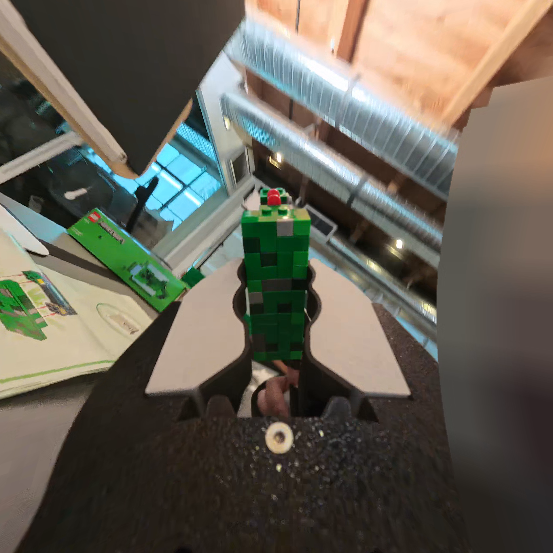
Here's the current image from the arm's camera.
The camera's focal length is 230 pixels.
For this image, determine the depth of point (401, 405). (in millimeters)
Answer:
59
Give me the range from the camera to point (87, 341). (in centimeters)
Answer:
17.9
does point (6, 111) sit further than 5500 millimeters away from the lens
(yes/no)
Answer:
no
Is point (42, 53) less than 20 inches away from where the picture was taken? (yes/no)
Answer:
yes
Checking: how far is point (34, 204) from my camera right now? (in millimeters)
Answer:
2638
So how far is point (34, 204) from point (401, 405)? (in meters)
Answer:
3.892
